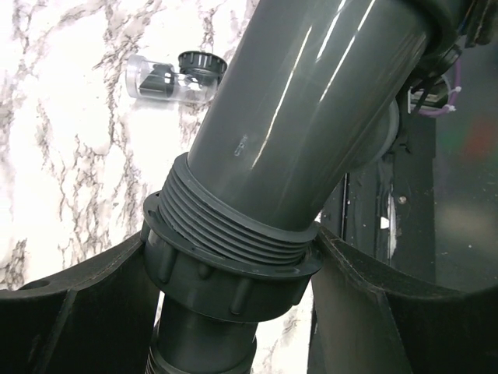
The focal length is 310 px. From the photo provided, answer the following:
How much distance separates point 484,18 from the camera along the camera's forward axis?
73 millimetres

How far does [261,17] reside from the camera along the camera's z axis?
0.086 m

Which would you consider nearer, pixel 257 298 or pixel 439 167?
pixel 257 298

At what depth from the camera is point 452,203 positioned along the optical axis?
1.401ft

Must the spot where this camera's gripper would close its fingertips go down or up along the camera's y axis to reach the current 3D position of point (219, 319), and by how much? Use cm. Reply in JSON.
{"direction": "down", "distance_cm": 2.0}

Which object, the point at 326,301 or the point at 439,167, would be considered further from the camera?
the point at 439,167

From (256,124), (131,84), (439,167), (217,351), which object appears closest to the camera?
(256,124)

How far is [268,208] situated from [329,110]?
3.2 cm

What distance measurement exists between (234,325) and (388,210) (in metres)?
0.373

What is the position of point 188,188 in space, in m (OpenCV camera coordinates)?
(-0.019, -0.001, 0.091)

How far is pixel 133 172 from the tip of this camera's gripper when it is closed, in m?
0.313

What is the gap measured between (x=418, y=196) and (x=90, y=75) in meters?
0.511

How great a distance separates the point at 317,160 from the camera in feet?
0.285

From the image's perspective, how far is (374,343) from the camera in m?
0.065

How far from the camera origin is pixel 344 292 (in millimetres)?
84

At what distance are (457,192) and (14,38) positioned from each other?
700 mm

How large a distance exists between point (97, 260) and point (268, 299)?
0.055 metres

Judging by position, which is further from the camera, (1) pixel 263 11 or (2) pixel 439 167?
(2) pixel 439 167

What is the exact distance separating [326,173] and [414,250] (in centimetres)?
38.3

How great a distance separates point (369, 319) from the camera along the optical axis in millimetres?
67

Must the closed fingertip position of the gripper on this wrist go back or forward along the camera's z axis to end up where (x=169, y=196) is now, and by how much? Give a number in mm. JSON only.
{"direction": "back", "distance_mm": 52}

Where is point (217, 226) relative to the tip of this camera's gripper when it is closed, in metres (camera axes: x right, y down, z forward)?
(-0.003, -0.009, -0.062)

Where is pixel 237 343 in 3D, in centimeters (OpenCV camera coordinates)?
(-0.5, 5.6, 11.0)

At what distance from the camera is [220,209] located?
3.41 inches

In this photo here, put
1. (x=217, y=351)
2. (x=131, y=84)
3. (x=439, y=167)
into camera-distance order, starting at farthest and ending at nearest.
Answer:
(x=439, y=167), (x=131, y=84), (x=217, y=351)

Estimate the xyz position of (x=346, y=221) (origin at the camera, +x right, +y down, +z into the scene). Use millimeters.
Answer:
(131, 42, 417)

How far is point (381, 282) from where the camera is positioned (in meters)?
0.077
